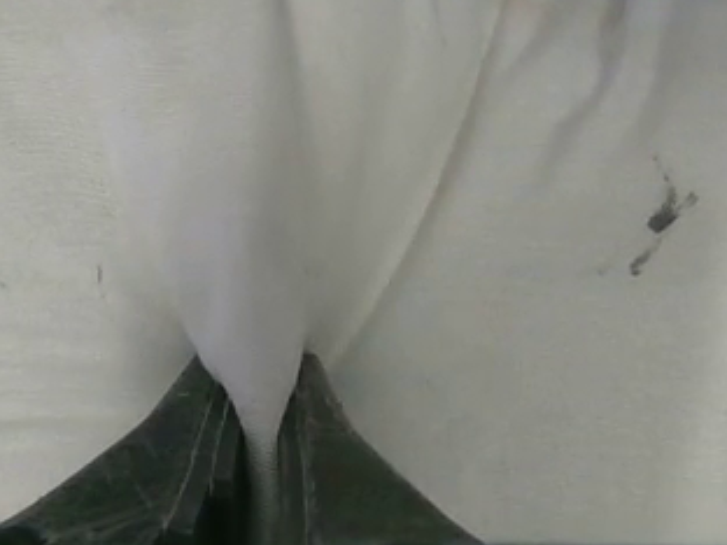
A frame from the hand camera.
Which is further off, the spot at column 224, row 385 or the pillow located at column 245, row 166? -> It would be the pillow located at column 245, row 166.
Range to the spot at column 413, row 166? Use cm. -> Approximately 17.9 cm.
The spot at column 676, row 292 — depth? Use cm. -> I'd estimate 19.1 cm.
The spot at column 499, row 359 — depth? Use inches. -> Estimated at 7.3 in.
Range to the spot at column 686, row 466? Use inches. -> Roughly 7.4 in.
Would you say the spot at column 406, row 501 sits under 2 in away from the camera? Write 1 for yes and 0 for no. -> 0
